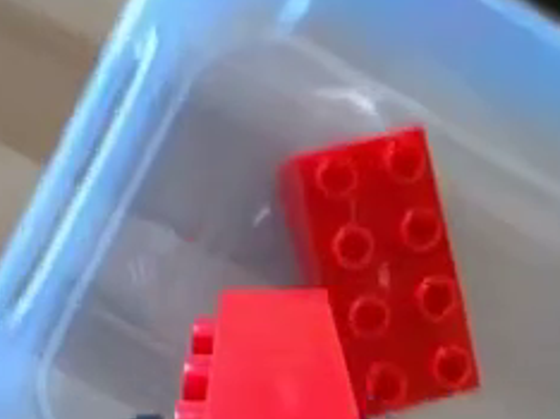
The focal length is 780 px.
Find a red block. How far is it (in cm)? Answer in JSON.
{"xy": [360, 185], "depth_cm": 17.5}
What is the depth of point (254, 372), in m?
0.107
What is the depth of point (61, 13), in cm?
19.4
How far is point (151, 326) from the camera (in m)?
0.202
